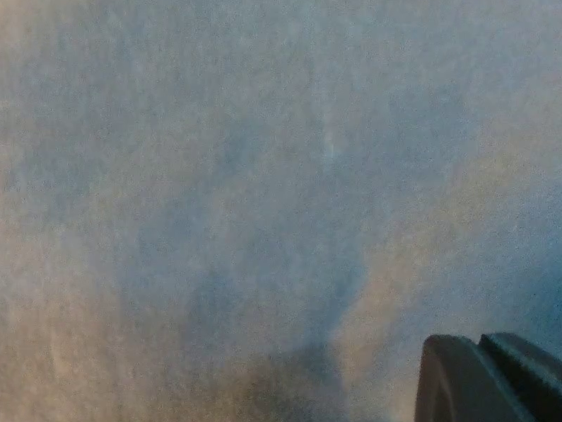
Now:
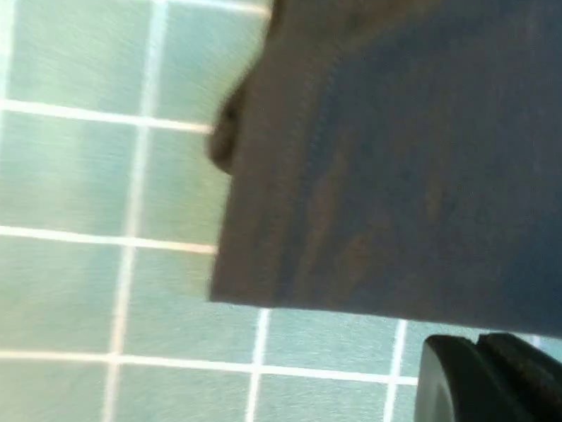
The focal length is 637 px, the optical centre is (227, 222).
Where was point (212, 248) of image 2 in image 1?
out of view
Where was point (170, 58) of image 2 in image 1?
out of view
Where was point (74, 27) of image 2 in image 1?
out of view
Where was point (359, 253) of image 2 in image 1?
out of view
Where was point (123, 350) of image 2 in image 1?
out of view
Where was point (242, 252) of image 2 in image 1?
out of view
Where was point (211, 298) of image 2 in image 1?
out of view
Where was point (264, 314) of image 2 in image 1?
out of view
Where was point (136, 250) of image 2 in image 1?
out of view
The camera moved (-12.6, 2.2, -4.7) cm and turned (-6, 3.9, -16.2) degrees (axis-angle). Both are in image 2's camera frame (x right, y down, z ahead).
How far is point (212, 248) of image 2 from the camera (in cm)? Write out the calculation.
Match in image 1: out of view, so can't triangulate
Depth by eye: about 20.2 cm
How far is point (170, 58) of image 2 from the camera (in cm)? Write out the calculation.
Match in image 1: out of view, so can't triangulate
Depth by eye: about 19.3 cm
